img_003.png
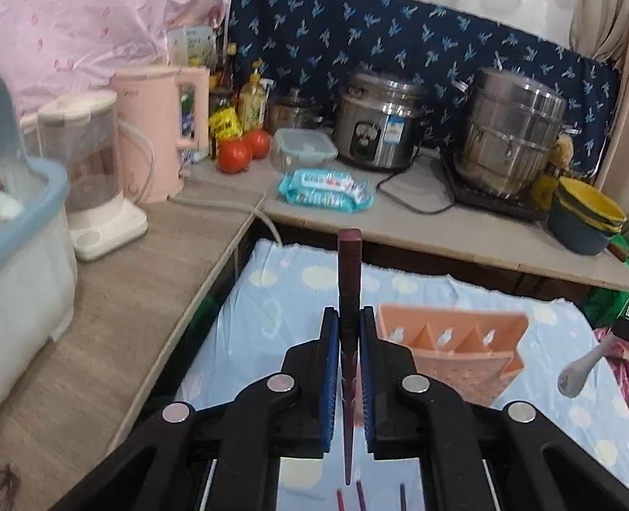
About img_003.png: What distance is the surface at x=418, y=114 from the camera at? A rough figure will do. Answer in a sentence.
Judging by eye, the surface at x=418, y=114 is 85 centimeters from the camera.
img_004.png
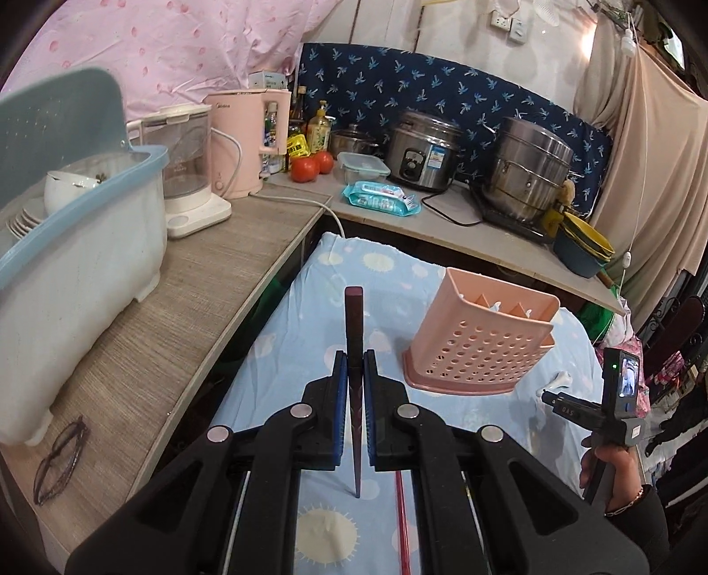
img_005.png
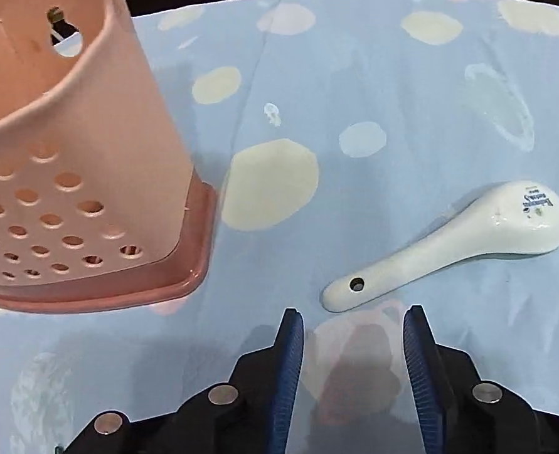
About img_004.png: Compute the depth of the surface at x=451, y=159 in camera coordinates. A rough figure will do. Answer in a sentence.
In camera coordinates, the surface at x=451, y=159 has a depth of 81 centimeters.
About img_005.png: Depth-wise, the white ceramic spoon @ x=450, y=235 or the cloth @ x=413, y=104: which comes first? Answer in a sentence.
Of the white ceramic spoon @ x=450, y=235 and the cloth @ x=413, y=104, the lower depth value goes to the white ceramic spoon.
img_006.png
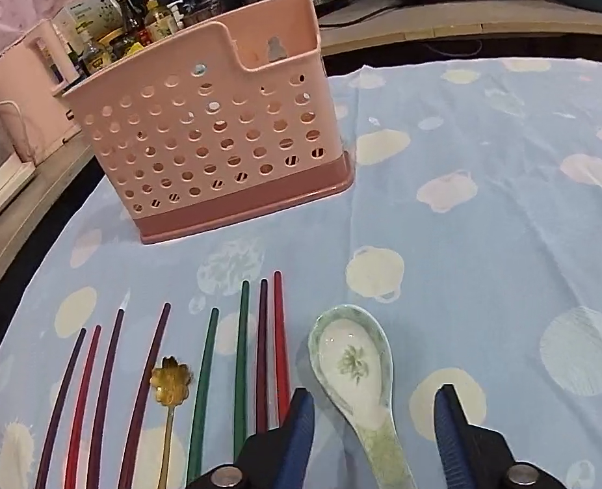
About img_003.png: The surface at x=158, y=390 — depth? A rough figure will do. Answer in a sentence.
From the lens, the surface at x=158, y=390 is about 36 centimeters away.
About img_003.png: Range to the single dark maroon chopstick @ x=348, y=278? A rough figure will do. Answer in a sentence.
The distance between the camera and the single dark maroon chopstick @ x=348, y=278 comes out to 11 centimeters.
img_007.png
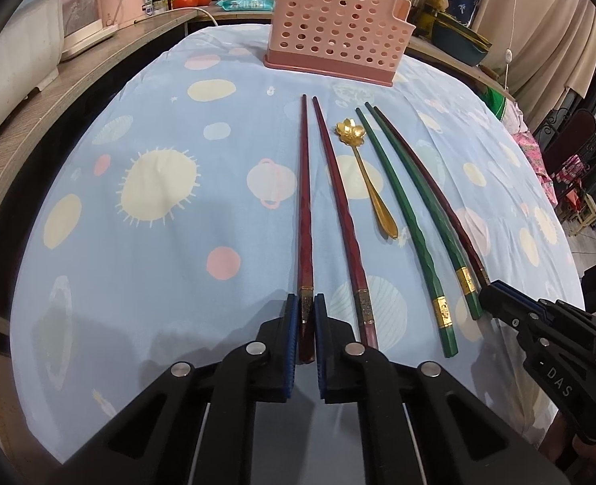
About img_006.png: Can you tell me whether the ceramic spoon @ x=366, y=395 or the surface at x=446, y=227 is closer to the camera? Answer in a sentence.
The nearer to the camera, of the ceramic spoon @ x=366, y=395 and the surface at x=446, y=227, is the ceramic spoon @ x=366, y=395.
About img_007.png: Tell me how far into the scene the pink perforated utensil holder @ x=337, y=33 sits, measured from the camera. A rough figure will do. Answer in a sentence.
Relative to the camera, the pink perforated utensil holder @ x=337, y=33 sits at a depth of 21 centimeters.
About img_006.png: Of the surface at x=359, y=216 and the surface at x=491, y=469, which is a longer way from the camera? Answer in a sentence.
Comparing how far the surface at x=359, y=216 and the surface at x=491, y=469 are from the camera, the farther is the surface at x=359, y=216.
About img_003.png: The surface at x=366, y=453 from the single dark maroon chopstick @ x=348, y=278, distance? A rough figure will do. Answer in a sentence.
The single dark maroon chopstick @ x=348, y=278 lies at a distance from the surface at x=366, y=453 of about 31 centimeters.
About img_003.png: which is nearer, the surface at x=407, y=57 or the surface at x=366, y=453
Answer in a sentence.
Checking the surface at x=407, y=57 against the surface at x=366, y=453, the one with less depth is the surface at x=366, y=453.
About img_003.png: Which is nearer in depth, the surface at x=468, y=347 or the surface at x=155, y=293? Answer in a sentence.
Between the surface at x=468, y=347 and the surface at x=155, y=293, the one that comes first in depth is the surface at x=468, y=347.
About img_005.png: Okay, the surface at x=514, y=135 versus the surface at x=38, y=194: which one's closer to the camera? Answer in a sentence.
Measured from the camera, the closer of the surface at x=514, y=135 and the surface at x=38, y=194 is the surface at x=38, y=194.
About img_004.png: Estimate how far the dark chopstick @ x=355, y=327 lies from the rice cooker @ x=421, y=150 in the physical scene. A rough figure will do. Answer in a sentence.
The actual distance between the rice cooker @ x=421, y=150 and the dark chopstick @ x=355, y=327 is close to 82 centimeters.
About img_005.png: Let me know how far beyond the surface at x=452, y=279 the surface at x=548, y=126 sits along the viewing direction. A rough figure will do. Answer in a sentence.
Seen from the camera, the surface at x=548, y=126 lies further off than the surface at x=452, y=279 by about 3 centimeters.
